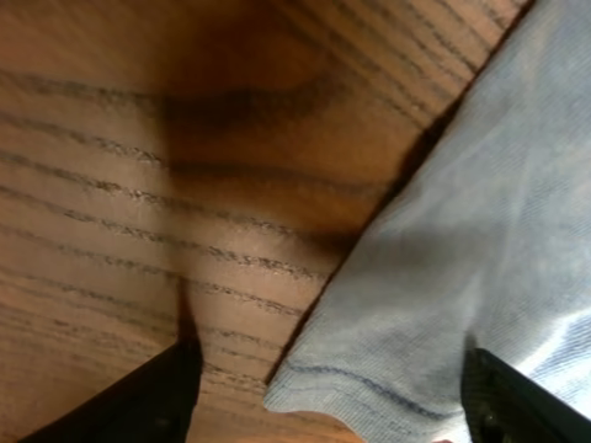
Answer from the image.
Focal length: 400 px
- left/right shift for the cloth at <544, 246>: Right: 46 mm.
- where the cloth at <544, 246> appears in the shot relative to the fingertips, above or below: Above.
